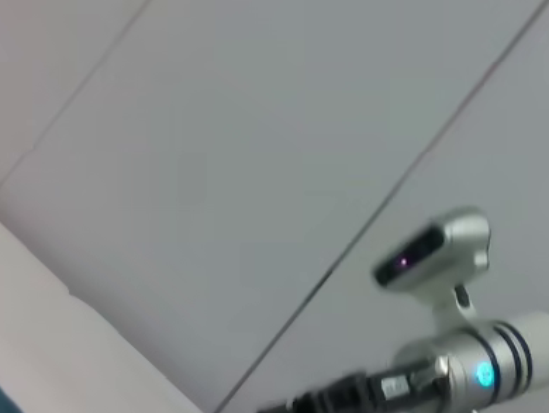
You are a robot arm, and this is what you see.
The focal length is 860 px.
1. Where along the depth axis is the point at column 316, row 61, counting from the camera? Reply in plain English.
Its depth is about 38.1 in.
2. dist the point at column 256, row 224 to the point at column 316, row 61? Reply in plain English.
approx 7.7 in
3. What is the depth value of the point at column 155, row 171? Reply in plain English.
The camera is 39.2 in from the point at column 155, row 171.
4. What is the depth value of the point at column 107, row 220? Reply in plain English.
It's 39.3 in away.
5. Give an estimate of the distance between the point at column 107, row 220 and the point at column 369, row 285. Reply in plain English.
Close to 12.4 in.
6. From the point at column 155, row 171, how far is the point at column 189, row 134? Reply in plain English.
2.3 in
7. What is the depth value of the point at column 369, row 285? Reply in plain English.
Looks like 35.6 in.
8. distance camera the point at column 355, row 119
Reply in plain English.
Its depth is about 37.2 in.
